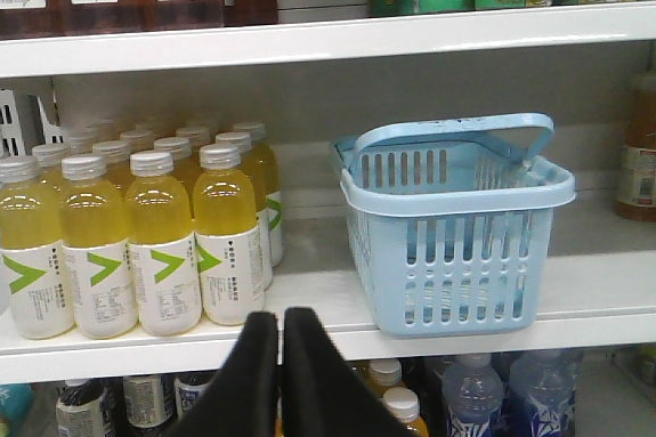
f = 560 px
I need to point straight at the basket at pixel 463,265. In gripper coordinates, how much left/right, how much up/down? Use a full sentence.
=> To center the basket at pixel 463,265 on the tool axis, the gripper moves 17.4 centimetres to the right and 16.2 centimetres down.
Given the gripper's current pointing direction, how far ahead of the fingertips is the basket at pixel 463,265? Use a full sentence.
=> Along the tool axis, the basket at pixel 463,265 sits beyond the tool tip by 34.8 centimetres.
